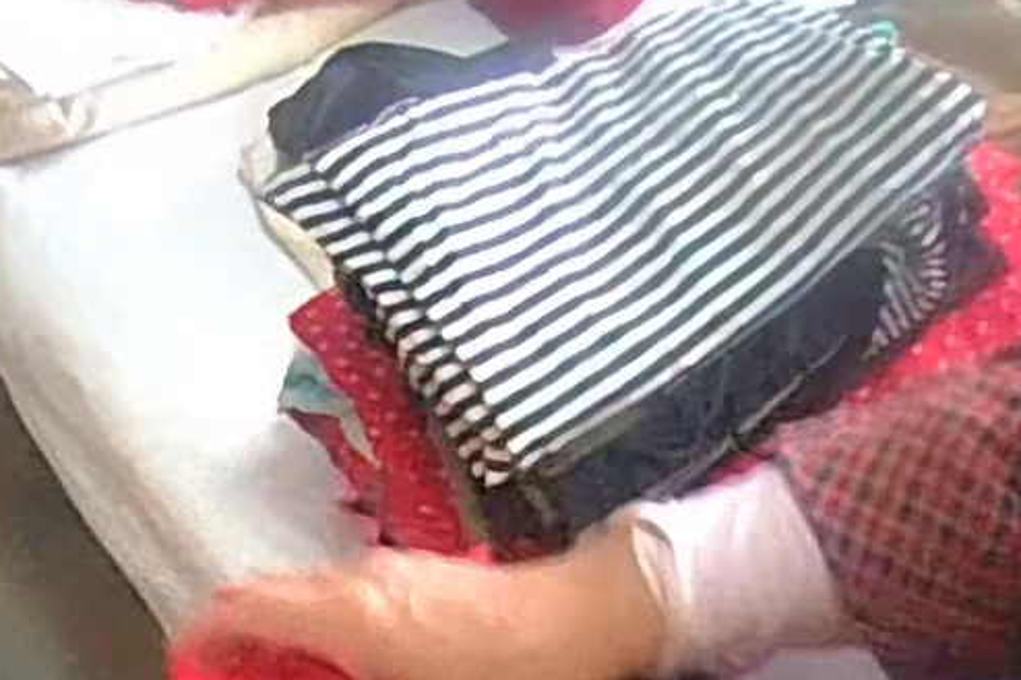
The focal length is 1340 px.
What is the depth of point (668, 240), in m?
0.507
